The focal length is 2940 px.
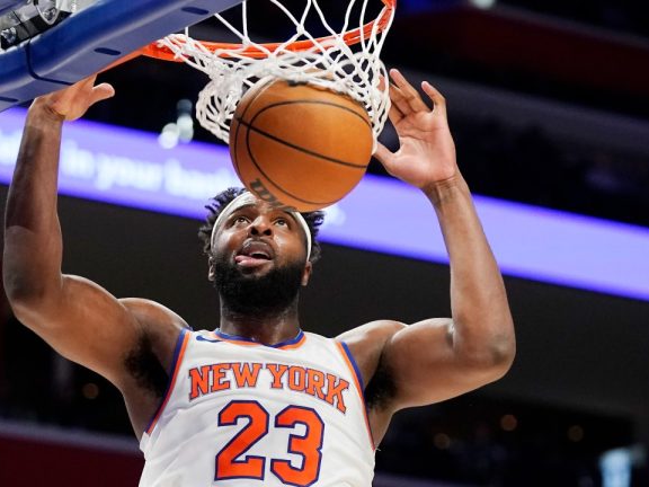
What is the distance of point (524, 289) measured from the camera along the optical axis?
84.4ft

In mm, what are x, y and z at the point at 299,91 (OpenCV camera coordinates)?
(-59, -351, 6817)

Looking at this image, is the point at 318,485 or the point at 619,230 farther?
the point at 619,230

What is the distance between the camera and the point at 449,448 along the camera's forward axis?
2418 centimetres

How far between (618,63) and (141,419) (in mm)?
22781

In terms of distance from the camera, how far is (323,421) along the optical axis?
24.5 ft

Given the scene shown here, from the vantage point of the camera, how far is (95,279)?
26544mm

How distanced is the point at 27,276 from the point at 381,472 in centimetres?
1548

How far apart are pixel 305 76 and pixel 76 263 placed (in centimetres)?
1913

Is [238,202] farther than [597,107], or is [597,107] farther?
[597,107]

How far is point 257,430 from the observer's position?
24.1ft

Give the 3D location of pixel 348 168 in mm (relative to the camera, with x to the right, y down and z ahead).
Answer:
(56, -173, 6774)

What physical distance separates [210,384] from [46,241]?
0.68 m

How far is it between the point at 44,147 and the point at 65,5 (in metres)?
0.89

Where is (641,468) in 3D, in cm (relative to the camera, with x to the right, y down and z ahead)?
(277, 196, 2570)

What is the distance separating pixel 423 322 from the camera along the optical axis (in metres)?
7.87

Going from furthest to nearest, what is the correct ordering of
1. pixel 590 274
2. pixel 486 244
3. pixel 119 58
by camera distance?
pixel 590 274
pixel 486 244
pixel 119 58

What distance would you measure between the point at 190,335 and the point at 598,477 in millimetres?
17020

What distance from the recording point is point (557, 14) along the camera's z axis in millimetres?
30448

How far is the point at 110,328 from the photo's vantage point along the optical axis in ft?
24.8

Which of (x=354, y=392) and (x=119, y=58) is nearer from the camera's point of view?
(x=119, y=58)

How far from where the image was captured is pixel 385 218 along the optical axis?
23.1 m

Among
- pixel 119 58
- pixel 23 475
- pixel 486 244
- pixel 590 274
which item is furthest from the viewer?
pixel 590 274
